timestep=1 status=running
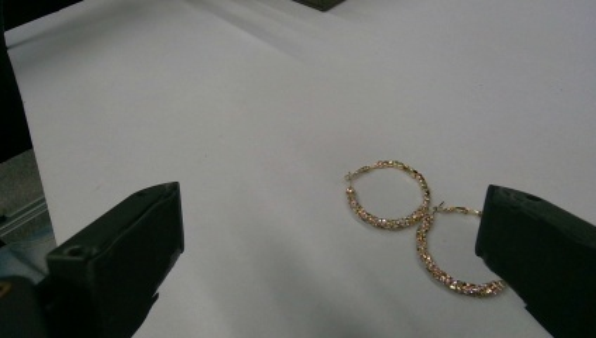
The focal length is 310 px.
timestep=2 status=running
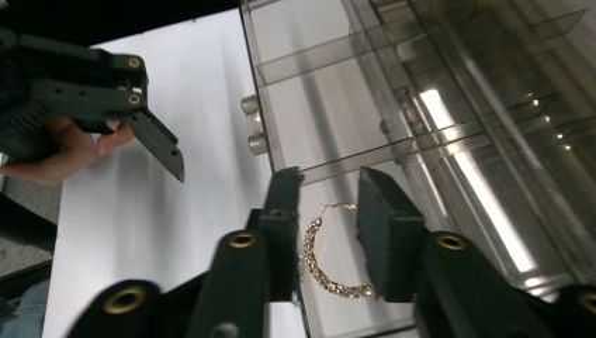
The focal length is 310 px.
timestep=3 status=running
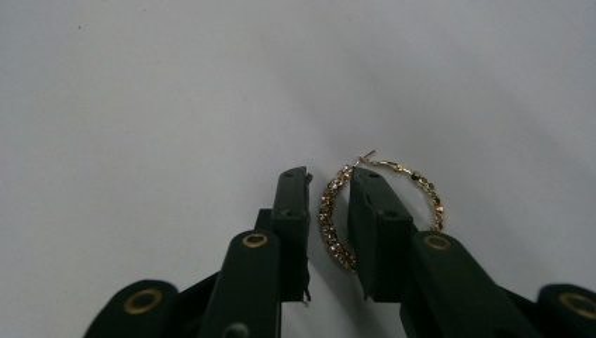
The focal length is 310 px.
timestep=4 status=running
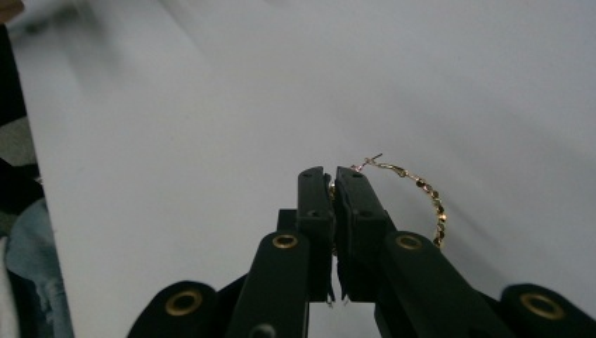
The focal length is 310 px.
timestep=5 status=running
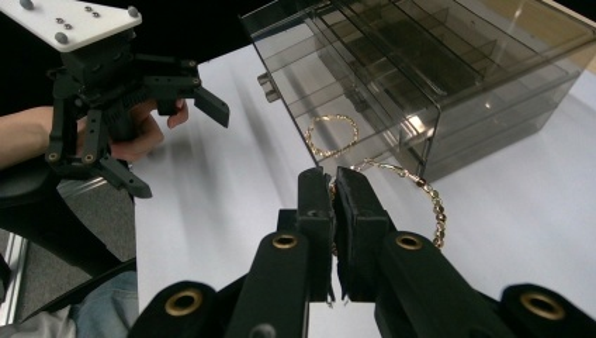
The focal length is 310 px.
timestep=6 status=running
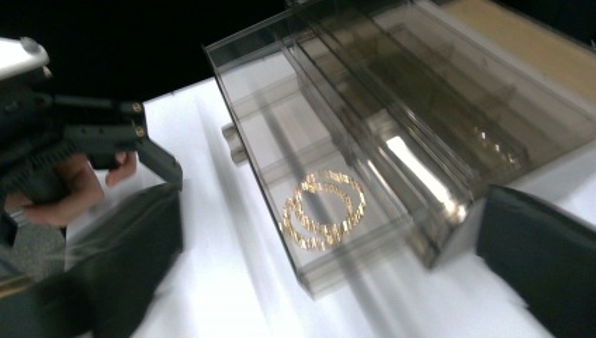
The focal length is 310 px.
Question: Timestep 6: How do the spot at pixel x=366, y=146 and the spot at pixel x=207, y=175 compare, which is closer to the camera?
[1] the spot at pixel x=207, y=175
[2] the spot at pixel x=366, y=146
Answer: 2

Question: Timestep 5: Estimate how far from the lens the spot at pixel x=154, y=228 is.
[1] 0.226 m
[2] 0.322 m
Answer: 2

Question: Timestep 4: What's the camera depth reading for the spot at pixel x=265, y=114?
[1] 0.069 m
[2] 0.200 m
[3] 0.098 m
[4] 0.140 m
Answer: 2

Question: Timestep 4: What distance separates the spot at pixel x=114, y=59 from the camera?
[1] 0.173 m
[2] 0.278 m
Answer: 2

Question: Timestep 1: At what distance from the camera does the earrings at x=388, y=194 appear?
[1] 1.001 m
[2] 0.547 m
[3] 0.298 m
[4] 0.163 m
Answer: 4

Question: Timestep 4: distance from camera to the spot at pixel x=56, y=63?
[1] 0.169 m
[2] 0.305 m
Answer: 2

